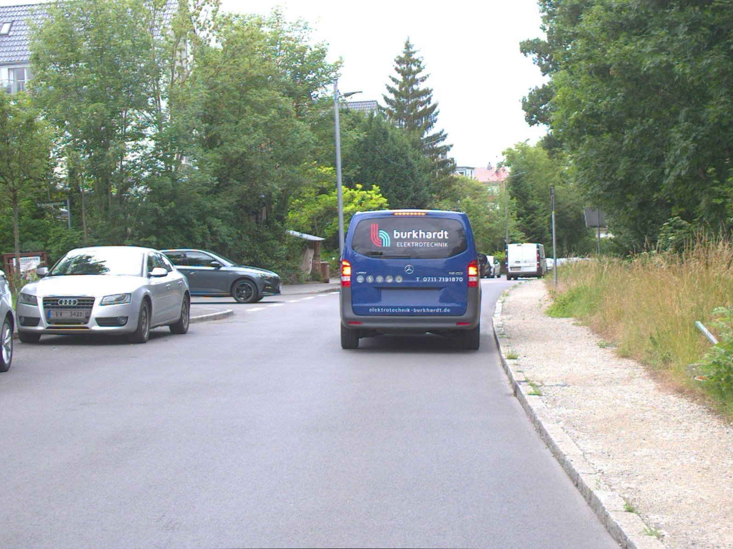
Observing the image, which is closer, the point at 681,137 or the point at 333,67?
the point at 681,137

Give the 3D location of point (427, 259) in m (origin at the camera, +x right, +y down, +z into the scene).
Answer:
(0.78, -0.19, 19.98)

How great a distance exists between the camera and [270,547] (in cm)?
781

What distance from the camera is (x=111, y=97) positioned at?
51114mm

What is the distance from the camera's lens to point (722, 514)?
849 centimetres

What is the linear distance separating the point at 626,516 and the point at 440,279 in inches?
464

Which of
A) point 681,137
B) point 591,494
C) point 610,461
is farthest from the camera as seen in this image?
point 681,137

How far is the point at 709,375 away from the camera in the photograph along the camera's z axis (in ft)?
43.9

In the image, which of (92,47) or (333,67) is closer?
(92,47)

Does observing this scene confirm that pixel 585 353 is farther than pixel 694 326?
Yes

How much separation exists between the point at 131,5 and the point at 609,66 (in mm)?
19878

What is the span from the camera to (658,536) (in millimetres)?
7830

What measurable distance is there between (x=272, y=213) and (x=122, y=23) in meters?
12.8

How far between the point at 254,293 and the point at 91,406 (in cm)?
2737

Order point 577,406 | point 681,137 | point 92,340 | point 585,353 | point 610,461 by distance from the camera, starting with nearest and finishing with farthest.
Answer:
point 610,461 → point 577,406 → point 585,353 → point 92,340 → point 681,137

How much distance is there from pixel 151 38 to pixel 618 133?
1817 cm

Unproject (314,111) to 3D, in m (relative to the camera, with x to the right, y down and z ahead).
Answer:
(-1.99, -6.22, 60.34)

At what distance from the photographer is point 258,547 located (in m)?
7.78

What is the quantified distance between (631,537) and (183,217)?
146 feet

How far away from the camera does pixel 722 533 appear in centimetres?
787

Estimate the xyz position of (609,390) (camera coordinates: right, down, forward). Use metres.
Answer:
(2.28, 1.08, 14.84)

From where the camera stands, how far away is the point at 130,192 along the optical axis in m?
52.1

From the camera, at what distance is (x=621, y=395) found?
47.1 ft
